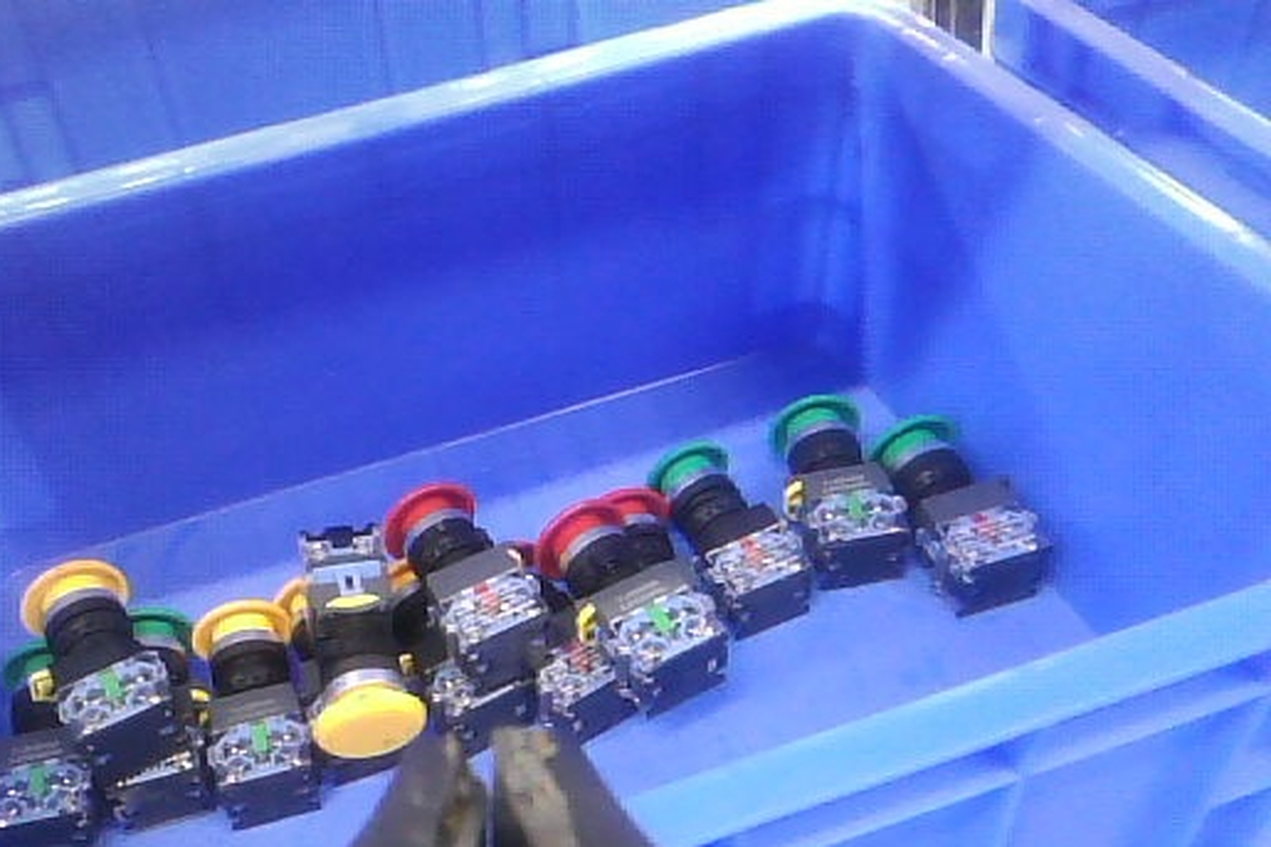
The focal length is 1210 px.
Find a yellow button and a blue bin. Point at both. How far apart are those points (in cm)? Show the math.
Yellow button: at (368, 722), depth ≈ 40.3 cm
Blue bin: at (517, 282), depth ≈ 51.0 cm
Gap in the image plane ≈ 17.7 cm
Depth gap = 51.0 - 40.3 = 10.7 cm
Straight-line distance = √(gap in the image plane² + depth gap²) = √(17.7² + 10.7²) = 20.7 cm
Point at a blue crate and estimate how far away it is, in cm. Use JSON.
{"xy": [1168, 75], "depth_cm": 41.2}
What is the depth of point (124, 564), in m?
0.53
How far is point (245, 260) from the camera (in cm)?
46.6
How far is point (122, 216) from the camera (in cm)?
44.0
